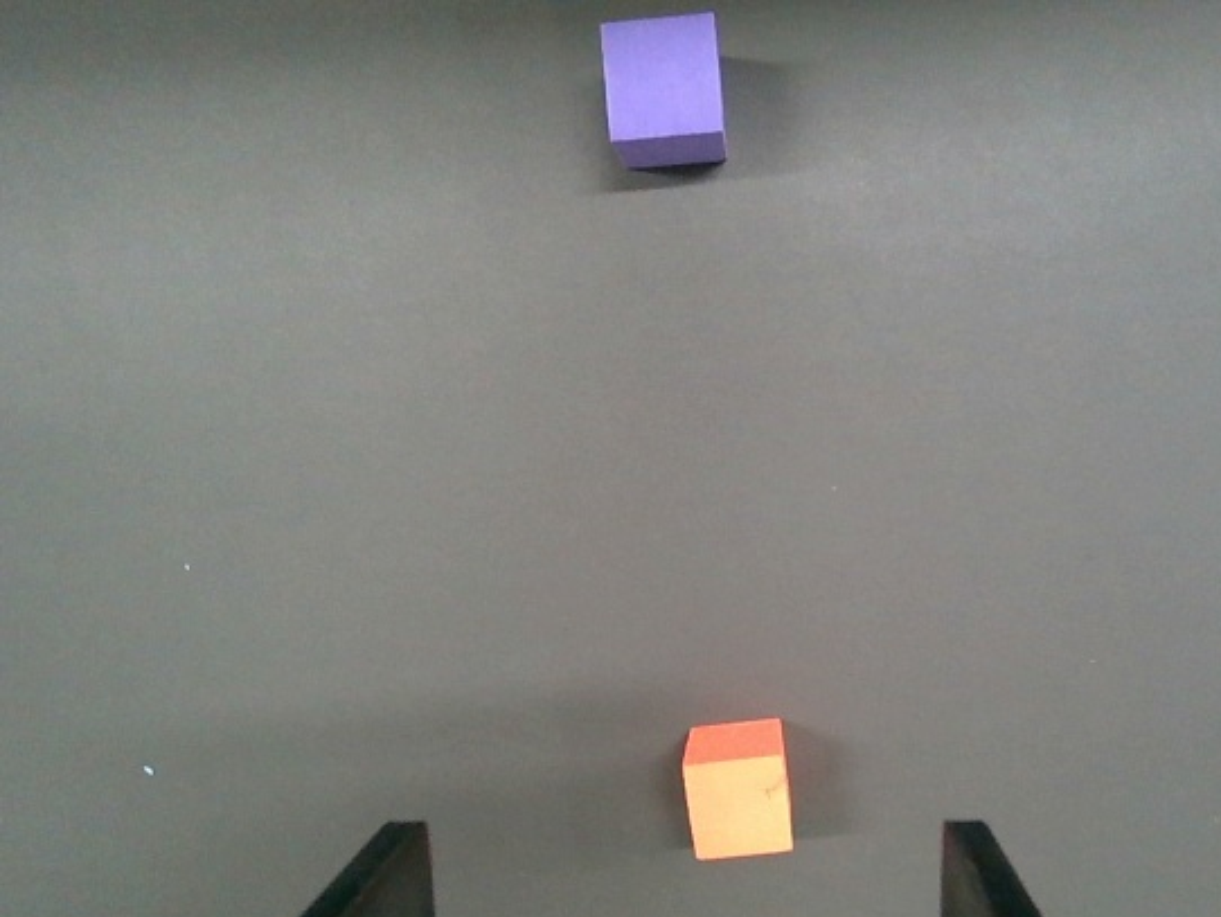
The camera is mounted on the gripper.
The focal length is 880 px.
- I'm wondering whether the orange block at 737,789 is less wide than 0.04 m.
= no
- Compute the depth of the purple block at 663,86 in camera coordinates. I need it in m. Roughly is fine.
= 0.46
